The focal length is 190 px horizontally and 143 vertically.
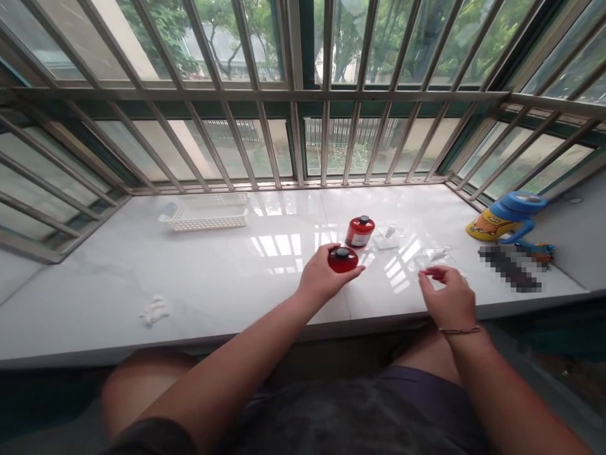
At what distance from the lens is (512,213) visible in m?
0.478

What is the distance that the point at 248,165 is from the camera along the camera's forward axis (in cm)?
76.4

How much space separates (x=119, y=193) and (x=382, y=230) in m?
1.049

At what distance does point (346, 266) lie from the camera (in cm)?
38.5

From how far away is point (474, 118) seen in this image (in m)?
0.678

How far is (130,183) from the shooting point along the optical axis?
85.7 cm

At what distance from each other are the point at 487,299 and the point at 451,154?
0.773m

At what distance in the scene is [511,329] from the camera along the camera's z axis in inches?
33.31

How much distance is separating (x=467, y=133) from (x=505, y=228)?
1.798 ft

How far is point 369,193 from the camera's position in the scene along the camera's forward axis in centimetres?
89.0

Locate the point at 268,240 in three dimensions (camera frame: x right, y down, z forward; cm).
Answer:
(-22.2, 11.8, 134.7)

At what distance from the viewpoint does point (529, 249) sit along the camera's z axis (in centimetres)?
54.2

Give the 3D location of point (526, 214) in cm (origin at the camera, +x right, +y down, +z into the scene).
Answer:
(60.2, -4.6, 46.0)

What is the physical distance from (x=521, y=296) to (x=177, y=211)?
43.03 inches

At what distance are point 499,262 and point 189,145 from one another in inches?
99.48

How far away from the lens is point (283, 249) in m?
1.445

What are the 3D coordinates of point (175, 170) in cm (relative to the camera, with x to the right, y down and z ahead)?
(-155.6, -92.6, 258.9)
